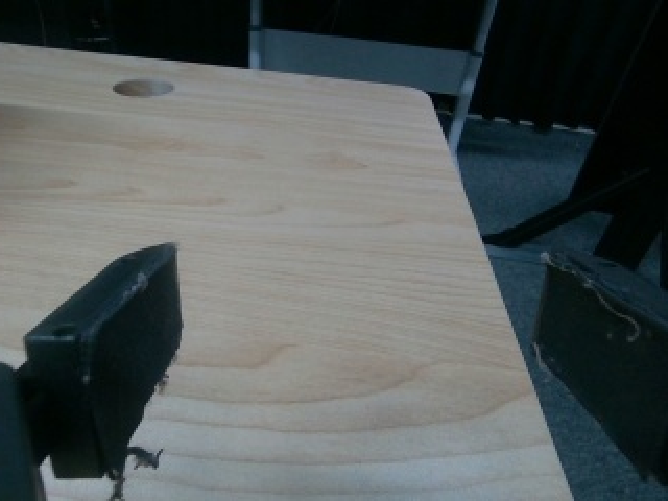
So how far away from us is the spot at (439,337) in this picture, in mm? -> About 187 mm from the camera.
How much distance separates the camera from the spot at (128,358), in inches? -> The spot at (128,358) sits about 2.8 in away.
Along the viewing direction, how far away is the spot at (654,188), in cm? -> Close to 112.4 cm.
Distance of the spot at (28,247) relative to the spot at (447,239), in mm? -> It comes to 205 mm.
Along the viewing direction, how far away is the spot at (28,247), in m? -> 0.199 m from the camera.
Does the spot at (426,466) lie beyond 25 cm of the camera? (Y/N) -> N
